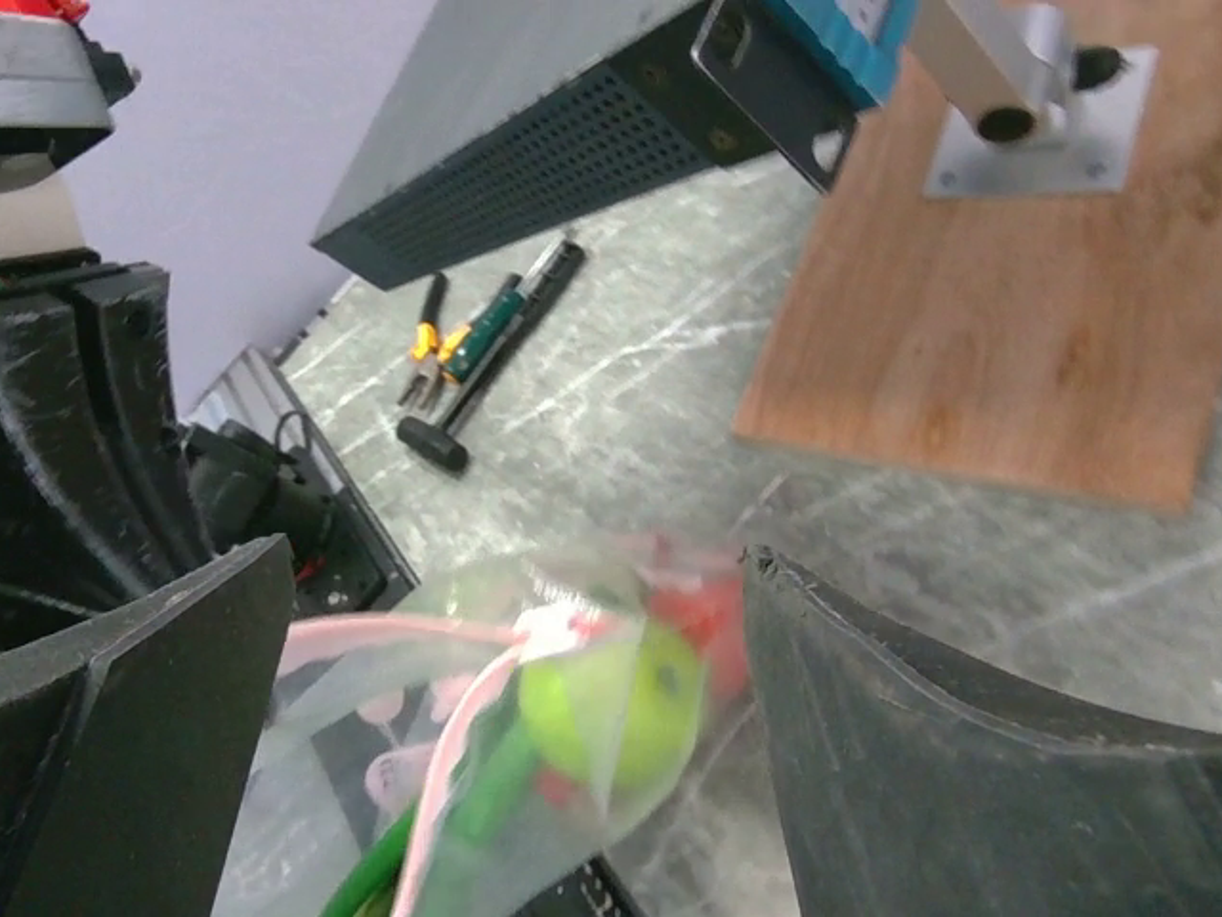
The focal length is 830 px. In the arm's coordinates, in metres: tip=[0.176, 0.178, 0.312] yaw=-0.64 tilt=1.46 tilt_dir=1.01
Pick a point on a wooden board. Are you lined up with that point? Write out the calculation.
Wooden board: pixel (997, 344)
Where the gripper would land if it went straight down: (903, 811)
Offset right in the image ≈ 0.097 m
Offset up in the image ≈ 0.216 m
Image right, in the arm's axes = (cos(yaw), sin(yaw)) = (cos(-0.64), sin(-0.64)) = (0.802, -0.597)
Image up, in the arm's axes = (-sin(yaw), cos(yaw)) = (0.597, 0.802)
Move = offset right × image right + offset up × image up = 0.097 × (0.802, -0.597) + 0.216 × (0.597, 0.802) = (0.207, 0.115) m
Goal = tip + move = (0.176, 0.178) + (0.207, 0.115) = (0.383, 0.293) m
Length of the move = √(0.207² + 0.115²) = 0.237 m
Lined up (within 0.02 m)? 0.237 ≥ 0.02, so no
